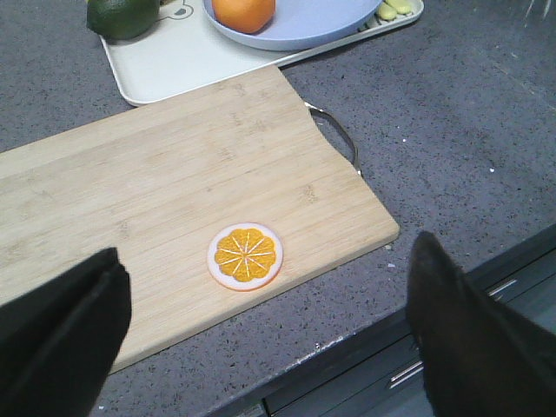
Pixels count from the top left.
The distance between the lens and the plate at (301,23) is 536 mm.
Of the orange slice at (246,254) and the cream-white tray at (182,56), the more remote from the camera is the cream-white tray.
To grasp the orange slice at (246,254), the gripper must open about 58 mm.
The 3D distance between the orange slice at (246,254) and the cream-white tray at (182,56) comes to 290 mm.
